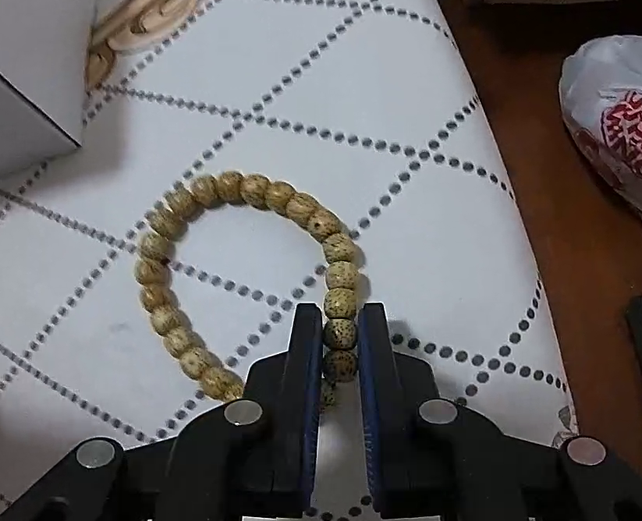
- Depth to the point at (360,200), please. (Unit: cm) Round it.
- The depth is 15 cm.
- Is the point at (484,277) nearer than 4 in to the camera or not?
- No.
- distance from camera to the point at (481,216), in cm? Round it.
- Estimated at 14 cm.
